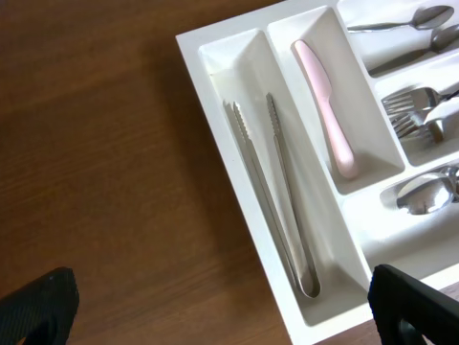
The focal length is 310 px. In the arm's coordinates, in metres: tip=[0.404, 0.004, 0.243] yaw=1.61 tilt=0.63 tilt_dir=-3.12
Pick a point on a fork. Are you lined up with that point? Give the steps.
Fork: at (419, 100)
Spot straight below the gripper: (221, 242)
Gap right in the image ≈ 0.233 m
Gap up in the image ≈ 0.166 m
Image right, in the arm's axes = (cos(yaw), sin(yaw)) = (cos(1.61), sin(1.61)) = (-0.039, 0.999)
Image up, in the arm's axes = (-sin(yaw), cos(yaw)) = (-0.999, -0.039)
Move = gap right · image right + gap up · image up = 0.233 · (-0.039, 0.999) + 0.166 · (-0.999, -0.039) = (-0.175, 0.226) m
Goal = tip + move = (0.404, 0.004) + (-0.175, 0.226) = (0.229, 0.230) m
Distance to move = √((-0.175)² + 0.226²) = 0.286 m
Lined up (within 0.02 m)? 0.286 ≥ 0.02, so no
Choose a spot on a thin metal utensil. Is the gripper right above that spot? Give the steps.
Thin metal utensil: at (299, 260)
Spot straight below the gripper: (221, 242)
Gap right in the image ≈ 0.086 m
Gap up in the image ≈ -0.018 m
Image right, in the arm's axes = (cos(yaw), sin(yaw)) = (cos(1.61), sin(1.61)) = (-0.039, 0.999)
Image up, in the arm's axes = (-sin(yaw), cos(yaw)) = (-0.999, -0.039)
Move = gap right · image right + gap up · image up = 0.086 · (-0.039, 0.999) + (-0.018) · (-0.999, -0.039) = (0.015, 0.087) m
Goal = tip + move = (0.404, 0.004) + (0.015, 0.087) = (0.419, 0.091) m
Distance to move = √(0.015² + 0.087²) = 0.088 m
Lined up (within 0.02 m)? 0.088 ≥ 0.02, so no
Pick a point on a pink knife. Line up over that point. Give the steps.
Pink knife: at (311, 62)
Spot straight below the gripper: (221, 242)
Gap right in the image ≈ 0.106 m
Gap up in the image ≈ 0.212 m
Image right, in the arm's axes = (cos(yaw), sin(yaw)) = (cos(1.61), sin(1.61)) = (-0.039, 0.999)
Image up, in the arm's axes = (-sin(yaw), cos(yaw)) = (-0.999, -0.039)
Move = gap right · image right + gap up · image up = 0.106 · (-0.039, 0.999) + 0.212 · (-0.999, -0.039) = (-0.216, 0.098) m
Goal = tip + move = (0.404, 0.004) + (-0.216, 0.098) = (0.188, 0.102) m
Distance to move = √((-0.216)² + 0.098²) = 0.237 m
Lined up to begin with (within 0.02 m)? 0.237 ≥ 0.02, so no
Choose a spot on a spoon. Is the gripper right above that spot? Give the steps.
Spoon: at (445, 37)
Spot straight below the gripper: (221, 242)
Gap right in the image ≈ 0.276 m
Gap up in the image ≈ 0.249 m
Image right, in the arm's axes = (cos(yaw), sin(yaw)) = (cos(1.61), sin(1.61)) = (-0.039, 0.999)
Image up, in the arm's axes = (-sin(yaw), cos(yaw)) = (-0.999, -0.039)
Move = gap right · image right + gap up · image up = 0.276 · (-0.039, 0.999) + 0.249 · (-0.999, -0.039) = (-0.260, 0.266) m
Goal = tip + move = (0.404, 0.004) + (-0.260, 0.266) = (0.144, 0.270) m
Distance to move = √((-0.260)² + 0.266²) = 0.372 m
Lined up (within 0.02 m)? 0.372 ≥ 0.02, so no
